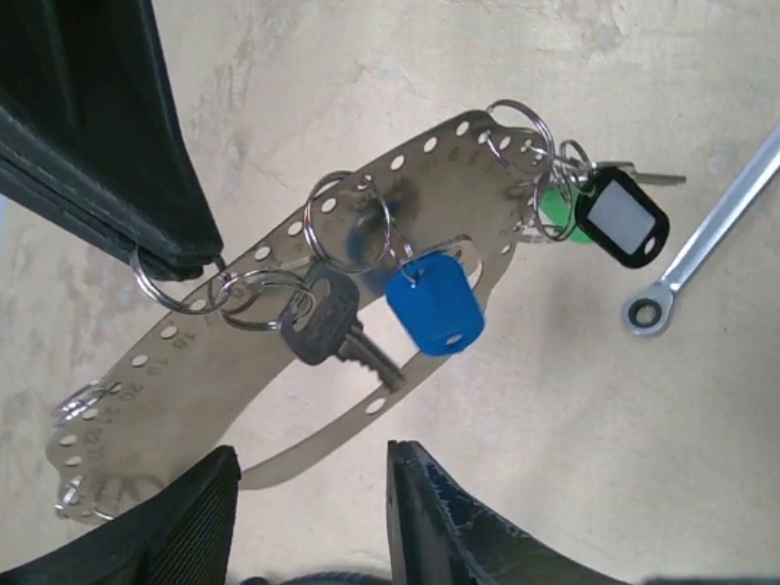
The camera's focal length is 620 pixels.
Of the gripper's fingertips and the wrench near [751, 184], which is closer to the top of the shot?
the wrench near [751, 184]
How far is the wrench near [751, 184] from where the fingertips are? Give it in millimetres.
about 222 mm
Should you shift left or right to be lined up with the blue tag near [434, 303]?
right
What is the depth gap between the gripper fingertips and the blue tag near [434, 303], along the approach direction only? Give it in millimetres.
about 36 mm
